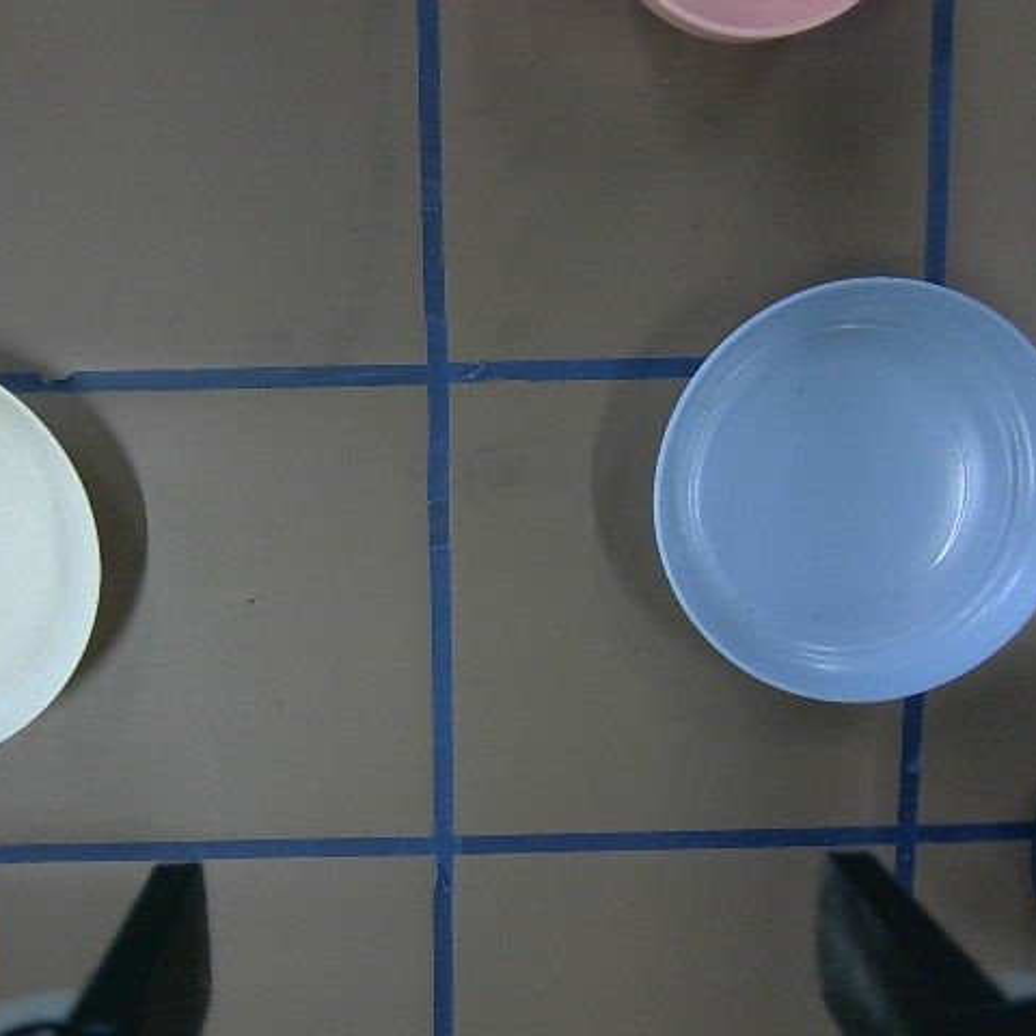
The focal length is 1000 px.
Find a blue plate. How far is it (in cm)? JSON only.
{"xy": [866, 491], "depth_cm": 49.0}
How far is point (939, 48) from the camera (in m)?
0.467
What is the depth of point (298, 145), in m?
0.472
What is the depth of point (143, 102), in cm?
47.0
